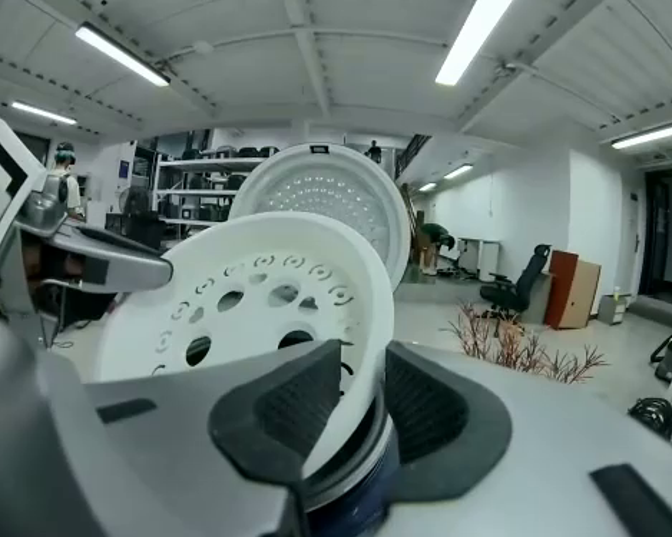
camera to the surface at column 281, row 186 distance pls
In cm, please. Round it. ~30 cm
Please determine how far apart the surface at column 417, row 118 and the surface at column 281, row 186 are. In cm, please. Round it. ~325 cm
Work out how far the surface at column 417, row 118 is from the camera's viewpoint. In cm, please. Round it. ~251 cm
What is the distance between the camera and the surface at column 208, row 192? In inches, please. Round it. ~104 in
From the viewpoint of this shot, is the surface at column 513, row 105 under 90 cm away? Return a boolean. false
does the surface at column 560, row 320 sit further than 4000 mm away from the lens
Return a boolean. false
